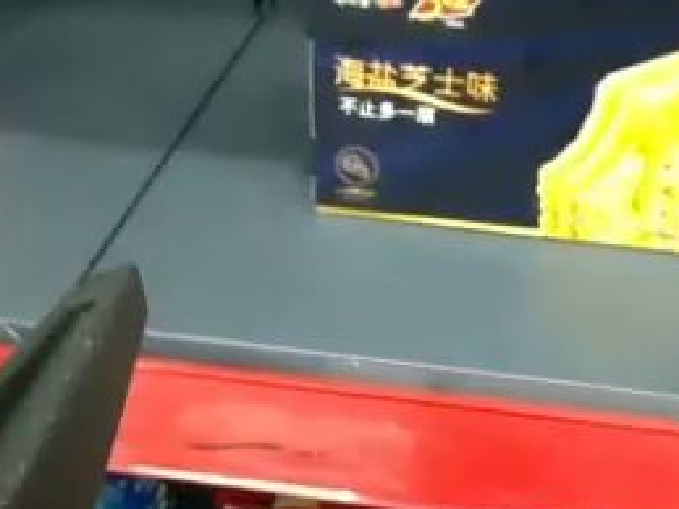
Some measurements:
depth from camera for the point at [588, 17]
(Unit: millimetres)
Its depth is about 297 mm.
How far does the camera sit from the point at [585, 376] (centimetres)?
Around 28 cm.
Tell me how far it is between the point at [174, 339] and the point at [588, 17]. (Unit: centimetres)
Roughly 18 cm in a straight line.
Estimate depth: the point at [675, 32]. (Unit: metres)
Somewhere near 0.30 m.
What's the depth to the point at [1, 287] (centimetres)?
Estimated at 32 cm.
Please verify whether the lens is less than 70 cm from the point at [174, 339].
yes
